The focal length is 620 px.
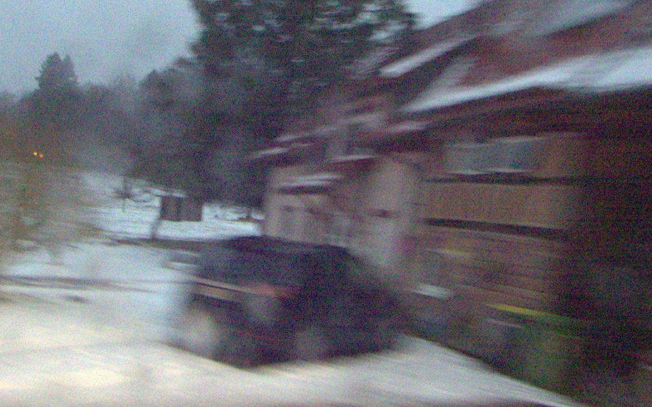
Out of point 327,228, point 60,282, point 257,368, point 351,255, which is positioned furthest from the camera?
point 327,228

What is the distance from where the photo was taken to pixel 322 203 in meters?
19.2

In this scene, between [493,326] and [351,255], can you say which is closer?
[493,326]

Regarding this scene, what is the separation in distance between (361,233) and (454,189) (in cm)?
379

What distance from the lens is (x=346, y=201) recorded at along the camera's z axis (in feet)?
58.5

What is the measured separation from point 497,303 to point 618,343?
8.17ft

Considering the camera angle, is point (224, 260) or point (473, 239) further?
point (473, 239)

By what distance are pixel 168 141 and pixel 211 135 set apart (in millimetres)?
4167

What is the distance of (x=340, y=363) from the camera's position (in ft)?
29.3

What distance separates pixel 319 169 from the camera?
61.6 ft

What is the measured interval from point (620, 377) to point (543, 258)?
225 cm

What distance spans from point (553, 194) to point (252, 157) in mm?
15737

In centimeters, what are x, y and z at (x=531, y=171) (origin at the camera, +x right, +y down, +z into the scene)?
(355, -51, 1164)

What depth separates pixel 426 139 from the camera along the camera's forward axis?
1413cm

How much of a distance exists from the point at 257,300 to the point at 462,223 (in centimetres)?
646

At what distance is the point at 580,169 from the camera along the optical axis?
1073cm

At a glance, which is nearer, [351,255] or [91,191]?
[91,191]

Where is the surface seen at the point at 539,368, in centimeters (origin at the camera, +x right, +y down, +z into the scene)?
(315, 239, 966)

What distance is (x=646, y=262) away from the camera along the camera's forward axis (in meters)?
9.35

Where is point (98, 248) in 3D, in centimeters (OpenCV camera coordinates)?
(-905, 169, 2385)

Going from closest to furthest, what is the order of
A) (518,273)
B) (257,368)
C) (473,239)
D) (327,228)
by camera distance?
1. (257,368)
2. (518,273)
3. (473,239)
4. (327,228)

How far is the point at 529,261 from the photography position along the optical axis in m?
11.2

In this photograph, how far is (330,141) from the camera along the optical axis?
19.1 meters
